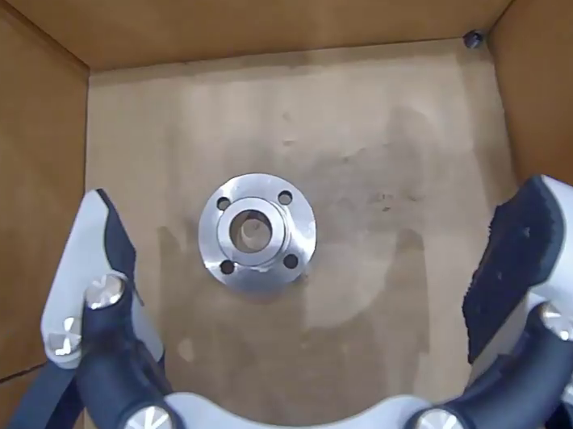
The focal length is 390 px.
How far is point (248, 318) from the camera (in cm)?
18.2
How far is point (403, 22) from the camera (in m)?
0.18
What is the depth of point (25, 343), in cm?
15.2
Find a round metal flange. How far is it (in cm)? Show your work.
Location: (257, 226)
Edges: (257, 173), (257, 293)
Apparent size = 293 - 173 = 120 px
True size ~ 5.5 cm
Distance = focal length * true size / apparent size = 390 * 5.5 / 120 = 17.9 cm
